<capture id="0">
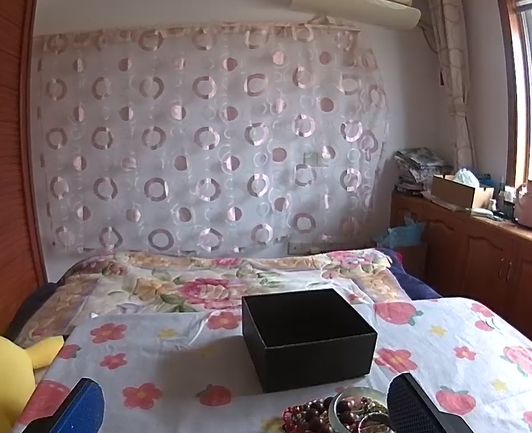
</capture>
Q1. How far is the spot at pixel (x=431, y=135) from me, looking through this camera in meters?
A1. 2.41 meters

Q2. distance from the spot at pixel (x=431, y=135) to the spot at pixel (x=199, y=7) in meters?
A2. 1.84 meters

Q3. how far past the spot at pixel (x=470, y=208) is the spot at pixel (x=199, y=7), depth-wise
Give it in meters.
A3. 0.26 meters

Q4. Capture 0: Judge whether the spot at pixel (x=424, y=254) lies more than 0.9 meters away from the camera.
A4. yes

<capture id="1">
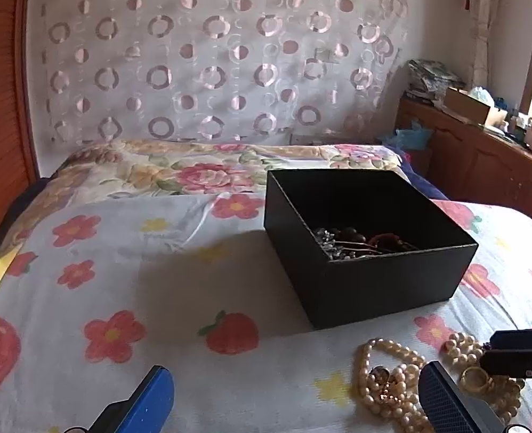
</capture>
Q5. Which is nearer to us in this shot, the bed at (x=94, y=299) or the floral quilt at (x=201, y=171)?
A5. the bed

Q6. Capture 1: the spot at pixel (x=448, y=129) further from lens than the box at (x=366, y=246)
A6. yes

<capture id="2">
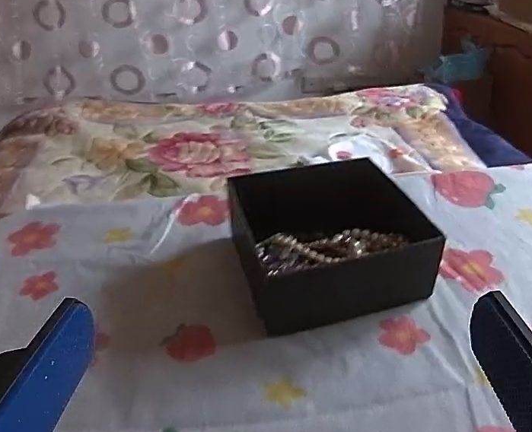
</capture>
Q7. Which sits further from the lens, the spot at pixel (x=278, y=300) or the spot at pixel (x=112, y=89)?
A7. the spot at pixel (x=112, y=89)

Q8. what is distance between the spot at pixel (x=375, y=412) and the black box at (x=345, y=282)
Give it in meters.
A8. 0.09 meters

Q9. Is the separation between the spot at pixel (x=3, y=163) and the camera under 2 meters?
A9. yes

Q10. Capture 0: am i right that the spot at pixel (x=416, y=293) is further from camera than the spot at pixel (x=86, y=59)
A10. no

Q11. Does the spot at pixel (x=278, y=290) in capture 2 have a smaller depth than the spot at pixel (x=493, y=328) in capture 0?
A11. yes

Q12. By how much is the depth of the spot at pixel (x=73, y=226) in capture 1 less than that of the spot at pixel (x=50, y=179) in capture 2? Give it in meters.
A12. 0.70 meters

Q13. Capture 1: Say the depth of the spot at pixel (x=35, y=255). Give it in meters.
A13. 0.25 meters

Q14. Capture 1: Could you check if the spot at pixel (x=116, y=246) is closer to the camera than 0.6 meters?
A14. yes

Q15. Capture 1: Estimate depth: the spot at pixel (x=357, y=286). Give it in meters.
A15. 0.19 meters

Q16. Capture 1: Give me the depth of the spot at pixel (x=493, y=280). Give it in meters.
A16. 0.26 meters

